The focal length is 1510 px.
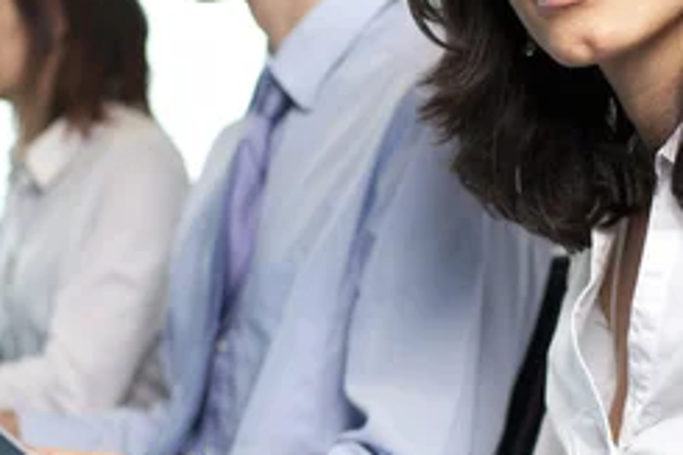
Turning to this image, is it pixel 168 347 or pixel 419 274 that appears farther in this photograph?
pixel 168 347

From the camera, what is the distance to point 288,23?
6.06ft

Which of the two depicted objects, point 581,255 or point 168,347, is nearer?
point 581,255

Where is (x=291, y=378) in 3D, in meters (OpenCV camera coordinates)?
(-0.05, 0.14, 1.46)

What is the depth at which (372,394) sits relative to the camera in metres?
1.33

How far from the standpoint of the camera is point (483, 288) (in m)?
1.36

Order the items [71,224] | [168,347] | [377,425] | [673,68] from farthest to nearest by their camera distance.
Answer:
1. [71,224]
2. [168,347]
3. [377,425]
4. [673,68]

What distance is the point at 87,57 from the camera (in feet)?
9.31

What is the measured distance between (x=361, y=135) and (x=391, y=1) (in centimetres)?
26

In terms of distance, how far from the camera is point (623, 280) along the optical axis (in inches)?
43.9

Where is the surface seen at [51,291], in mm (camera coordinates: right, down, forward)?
(-510, 113, 2654)

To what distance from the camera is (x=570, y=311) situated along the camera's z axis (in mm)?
1108

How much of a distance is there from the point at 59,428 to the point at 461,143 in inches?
27.0

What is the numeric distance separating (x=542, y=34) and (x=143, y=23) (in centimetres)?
195

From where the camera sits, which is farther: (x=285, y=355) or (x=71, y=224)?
(x=71, y=224)

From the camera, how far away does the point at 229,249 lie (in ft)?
5.53

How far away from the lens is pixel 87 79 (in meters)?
2.81

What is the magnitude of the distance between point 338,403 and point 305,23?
0.50m

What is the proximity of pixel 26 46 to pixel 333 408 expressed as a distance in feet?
5.40

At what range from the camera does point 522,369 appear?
4.47 feet

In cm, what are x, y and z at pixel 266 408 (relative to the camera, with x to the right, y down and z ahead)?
(-7, 17, 146)

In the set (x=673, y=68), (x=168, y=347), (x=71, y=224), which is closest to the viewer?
(x=673, y=68)

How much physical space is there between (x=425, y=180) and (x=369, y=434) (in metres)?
0.25
